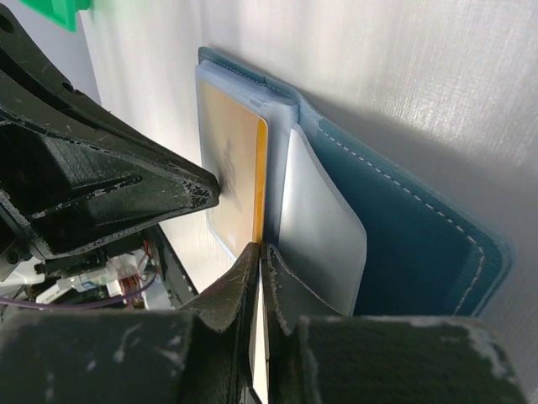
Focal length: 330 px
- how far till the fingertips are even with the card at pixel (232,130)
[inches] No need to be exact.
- 1 inch in the pointing direction.
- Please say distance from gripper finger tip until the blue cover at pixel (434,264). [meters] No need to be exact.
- 0.08 meters.
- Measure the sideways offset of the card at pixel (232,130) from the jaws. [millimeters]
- Should be 11 millimeters to the left.
